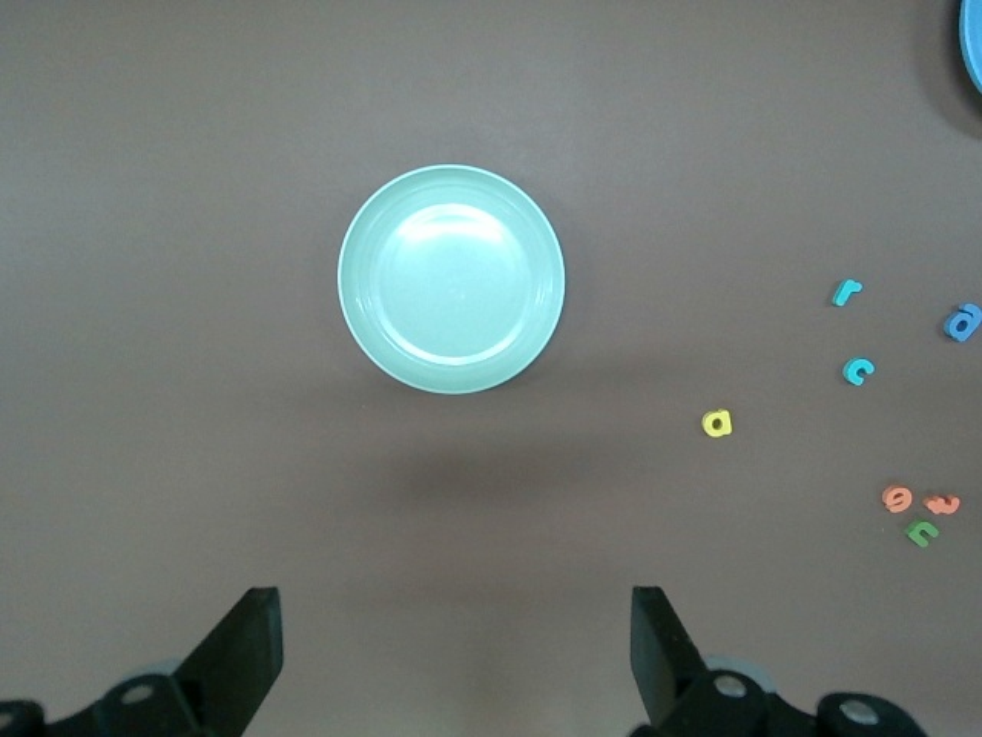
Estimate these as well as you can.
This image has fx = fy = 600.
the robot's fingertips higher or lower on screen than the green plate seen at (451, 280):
Lower
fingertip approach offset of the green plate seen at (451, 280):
38 centimeters
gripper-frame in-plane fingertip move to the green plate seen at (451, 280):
Left 3 centimeters / up 11 centimeters
